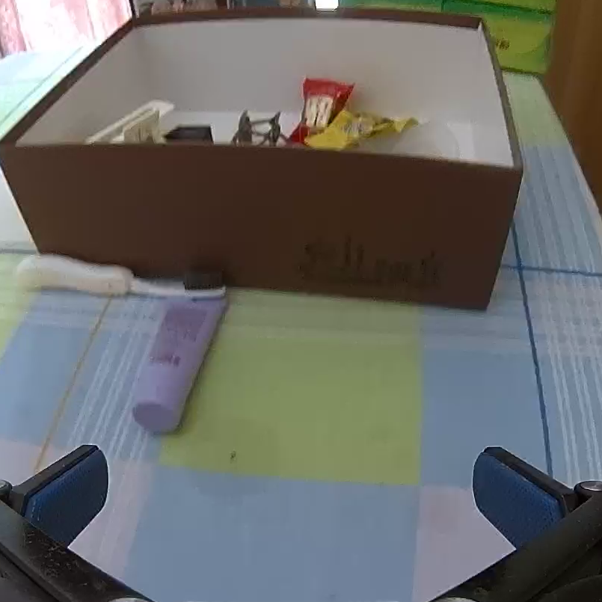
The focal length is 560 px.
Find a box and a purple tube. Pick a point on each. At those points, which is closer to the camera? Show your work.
Box: pixel (406, 216), depth ≈ 31.4 cm
Purple tube: pixel (186, 330), depth ≈ 35.1 cm
Comparison: 31.4 < 35.1
Answer: box
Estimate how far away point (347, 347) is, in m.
0.354
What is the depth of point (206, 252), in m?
0.373
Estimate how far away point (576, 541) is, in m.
0.069
